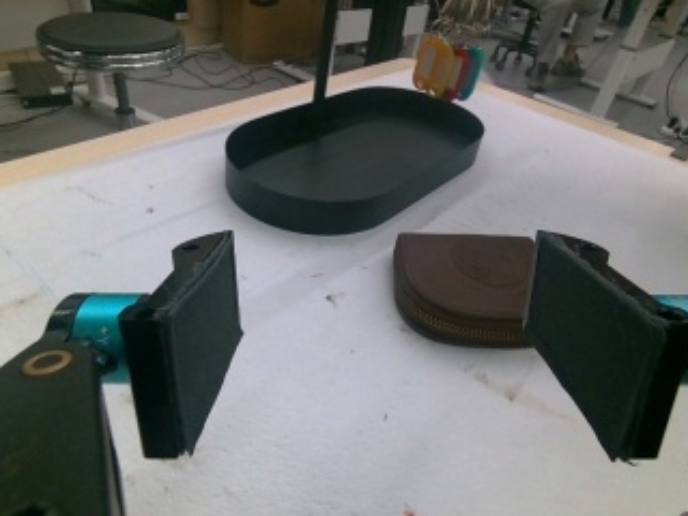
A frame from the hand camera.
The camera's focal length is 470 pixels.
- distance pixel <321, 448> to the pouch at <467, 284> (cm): 12.8
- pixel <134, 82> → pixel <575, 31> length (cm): 278.2
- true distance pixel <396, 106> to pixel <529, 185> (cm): 18.1
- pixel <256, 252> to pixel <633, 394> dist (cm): 27.2
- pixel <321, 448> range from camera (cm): 21.8
